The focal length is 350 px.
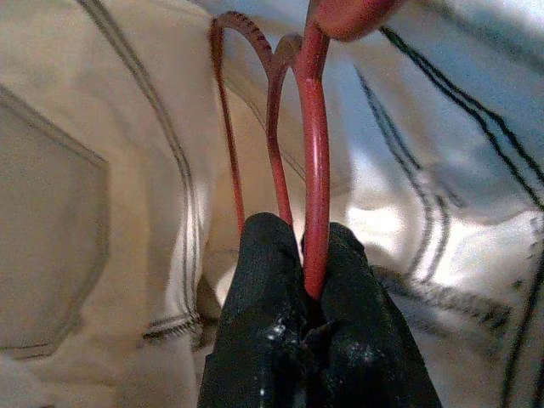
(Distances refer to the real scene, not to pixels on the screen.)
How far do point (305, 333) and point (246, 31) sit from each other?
0.289 ft

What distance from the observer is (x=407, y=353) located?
6.0cm

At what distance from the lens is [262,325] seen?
0.057 m

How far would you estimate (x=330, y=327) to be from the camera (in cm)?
6.0

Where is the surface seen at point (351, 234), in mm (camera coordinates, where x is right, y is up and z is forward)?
(20, -8, 87)

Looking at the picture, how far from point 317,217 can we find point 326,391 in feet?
0.096

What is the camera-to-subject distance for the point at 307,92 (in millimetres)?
64

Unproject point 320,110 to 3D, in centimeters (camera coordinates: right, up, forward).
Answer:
(0.9, 1.7, 6.4)

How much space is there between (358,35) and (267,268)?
1.73 inches

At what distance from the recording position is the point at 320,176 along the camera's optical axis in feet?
0.207

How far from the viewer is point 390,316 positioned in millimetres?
63

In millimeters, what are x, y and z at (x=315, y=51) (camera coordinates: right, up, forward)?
(8, 27, 62)

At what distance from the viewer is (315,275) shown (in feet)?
0.217

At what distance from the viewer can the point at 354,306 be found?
0.062 m

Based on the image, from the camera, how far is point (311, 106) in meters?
0.064
